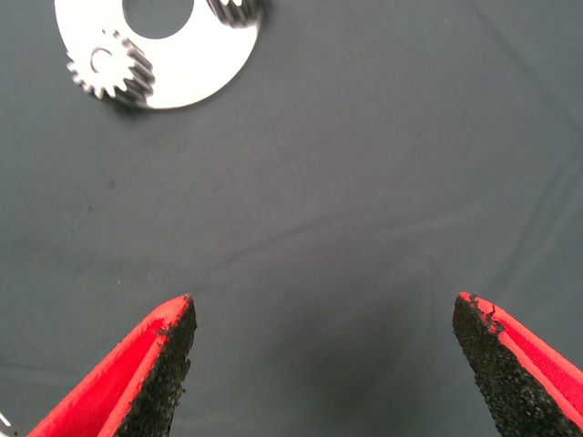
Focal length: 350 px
<question>distance camera the spot at (x=512, y=208)</question>
<answer>Roughly 23.7 cm from the viewpoint.</answer>
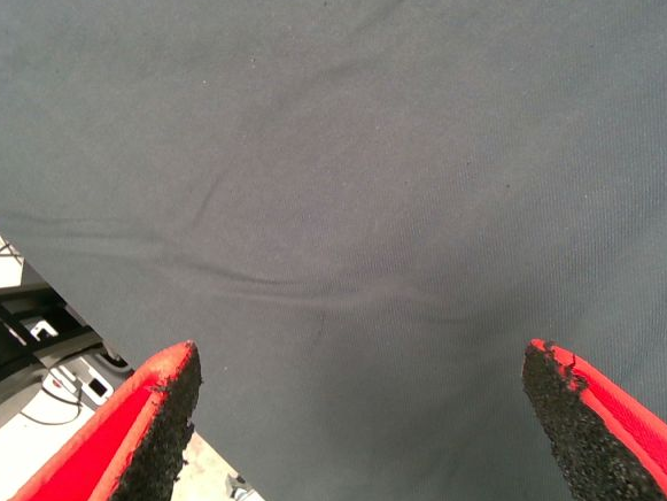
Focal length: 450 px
<question>distance camera the spot at (x=239, y=352)</question>
<answer>Roughly 21.2 cm from the viewpoint.</answer>
